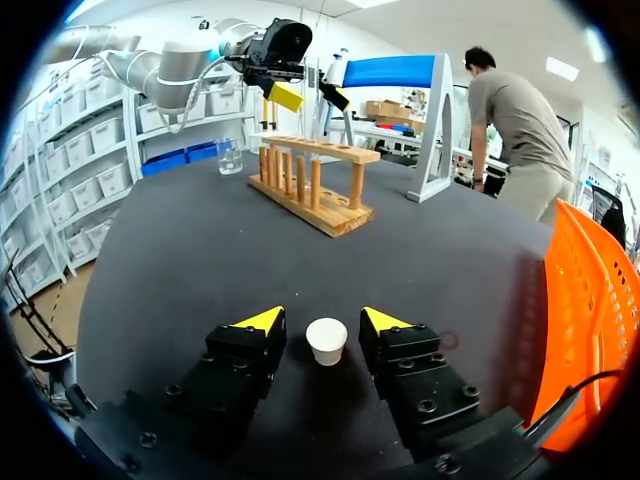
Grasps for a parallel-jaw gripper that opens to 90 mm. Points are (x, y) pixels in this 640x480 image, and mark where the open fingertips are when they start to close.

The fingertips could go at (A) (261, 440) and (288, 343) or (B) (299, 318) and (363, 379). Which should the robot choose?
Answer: B

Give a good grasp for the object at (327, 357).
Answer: [[289, 346], [364, 349]]

